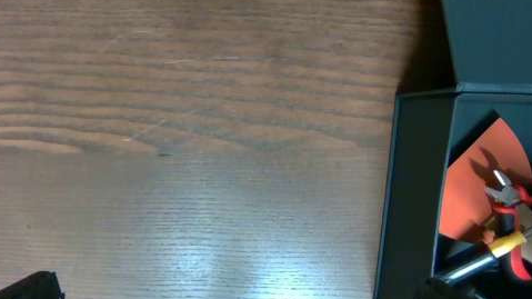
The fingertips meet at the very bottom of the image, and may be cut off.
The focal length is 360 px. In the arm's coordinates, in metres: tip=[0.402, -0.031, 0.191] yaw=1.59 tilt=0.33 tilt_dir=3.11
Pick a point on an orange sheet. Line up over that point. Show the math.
Orange sheet: at (495, 151)
Going straight down, the gripper lands at: (232, 177)
Offset right in the picture ≈ 0.202 m
Offset up in the picture ≈ 0.024 m
Picture right, in the arm's axes = (cos(yaw), sin(yaw)) = (cos(1.59), sin(1.59)) = (-0.019, 1.000)
Picture up, in the arm's axes = (-sin(yaw), cos(yaw)) = (-1.000, -0.019)
Move = offset right × picture right + offset up × picture up = 0.202 × (-0.019, 1.000) + 0.024 × (-1.000, -0.019) = (-0.028, 0.202) m
Target = tip + move = (0.402, -0.031) + (-0.028, 0.202) = (0.374, 0.171) m
Length of the move = √((-0.028)² + 0.202²) = 0.204 m
Lined up before the move (within 0.02 m)? 0.204 ≥ 0.02, so no
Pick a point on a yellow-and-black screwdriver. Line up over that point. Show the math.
Yellow-and-black screwdriver: at (483, 260)
Going straight down, the gripper lands at: (232, 177)
Offset right in the picture ≈ 0.185 m
Offset up in the picture ≈ -0.055 m
Picture right, in the arm's axes = (cos(yaw), sin(yaw)) = (cos(1.59), sin(1.59)) = (-0.019, 1.000)
Picture up, in the arm's axes = (-sin(yaw), cos(yaw)) = (-1.000, -0.019)
Move = offset right × picture right + offset up × picture up = 0.185 × (-0.019, 1.000) + (-0.055) × (-1.000, -0.019) = (0.051, 0.186) m
Target = tip + move = (0.402, -0.031) + (0.051, 0.186) = (0.453, 0.155) m
Length of the move = √(0.051² + 0.186²) = 0.193 m
Lined up before the move (within 0.02 m)? 0.193 ≥ 0.02, so no
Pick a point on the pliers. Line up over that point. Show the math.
Pliers: at (513, 195)
Going straight down, the gripper lands at: (232, 177)
Offset right in the picture ≈ 0.202 m
Offset up in the picture ≈ -0.006 m
Picture right, in the arm's axes = (cos(yaw), sin(yaw)) = (cos(1.59), sin(1.59)) = (-0.019, 1.000)
Picture up, in the arm's axes = (-sin(yaw), cos(yaw)) = (-1.000, -0.019)
Move = offset right × picture right + offset up × picture up = 0.202 × (-0.019, 1.000) + (-0.006) × (-1.000, -0.019) = (0.002, 0.202) m
Target = tip + move = (0.402, -0.031) + (0.002, 0.202) = (0.404, 0.171) m
Length of the move = √(0.002² + 0.202²) = 0.202 m
Lined up before the move (within 0.02 m)? 0.202 ≥ 0.02, so no
